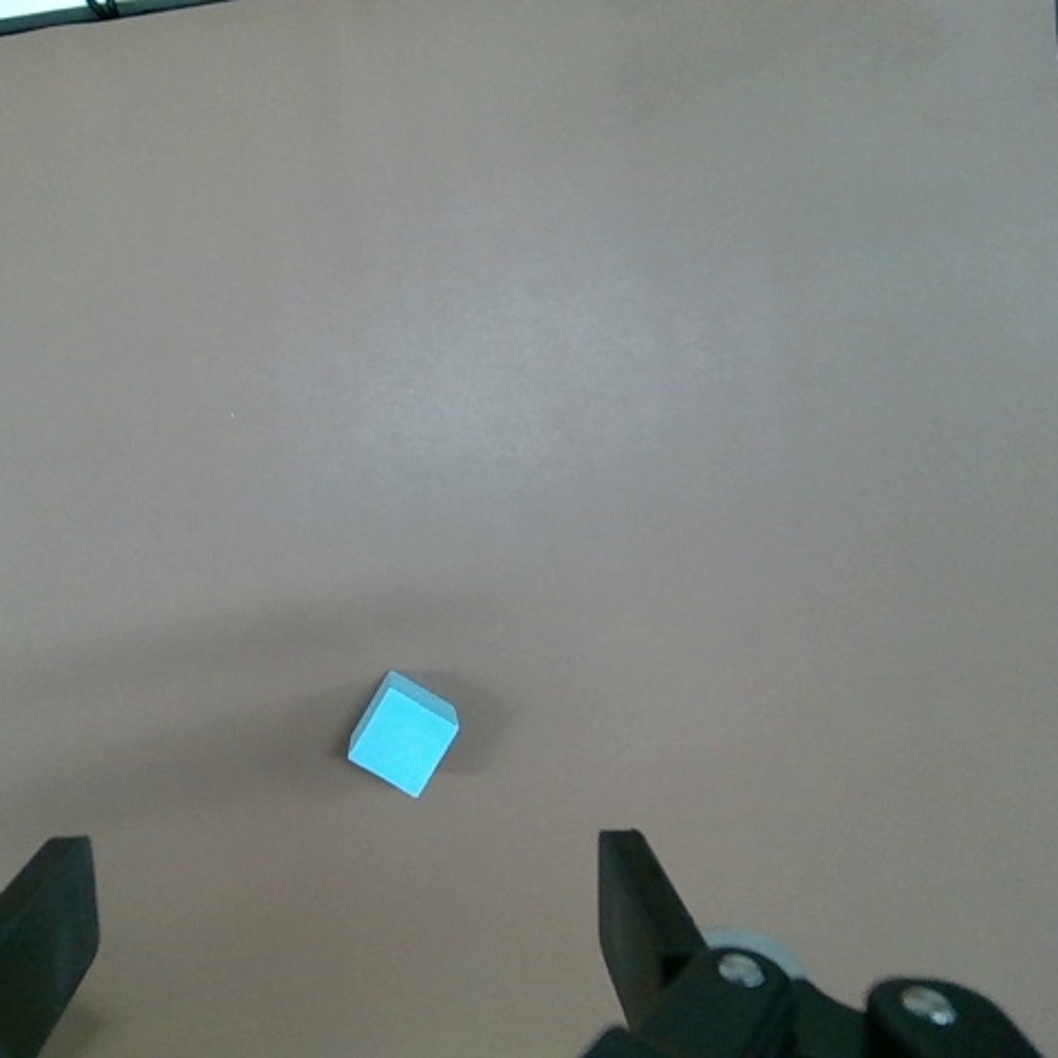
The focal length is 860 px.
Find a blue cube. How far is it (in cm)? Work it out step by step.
Pixel: (406, 732)
Edge pixels: (364, 710), (444, 756)
Span in the image = √((444 − 364)² + (756 − 710)²) = 92 px
Physical span ≈ 6.6 cm
Distance = focal length × physical span / span in the image = 860 × 6.6 / 92 = 61.7 cm
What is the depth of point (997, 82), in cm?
64.6
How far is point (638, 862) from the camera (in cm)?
13.3
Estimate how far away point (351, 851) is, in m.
0.675
